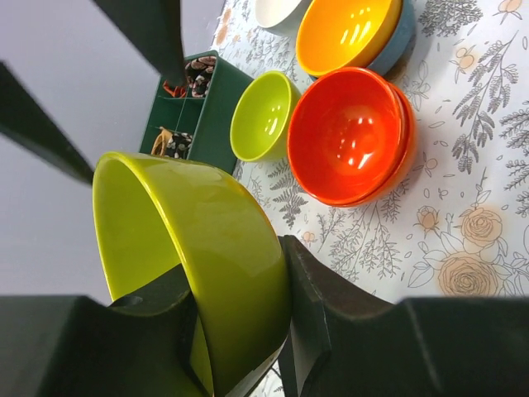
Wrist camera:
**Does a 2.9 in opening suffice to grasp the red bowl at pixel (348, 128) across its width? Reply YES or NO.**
NO

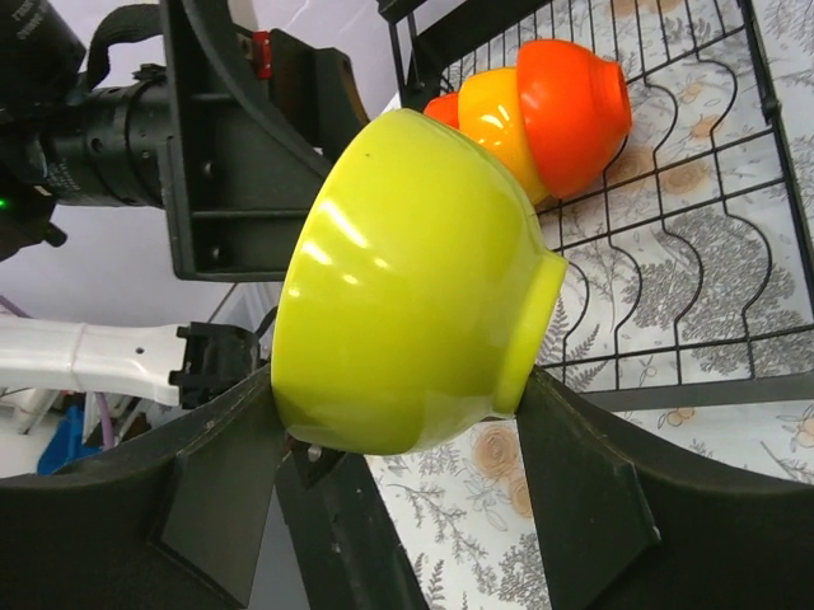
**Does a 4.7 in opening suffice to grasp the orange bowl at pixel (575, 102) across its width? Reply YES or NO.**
YES

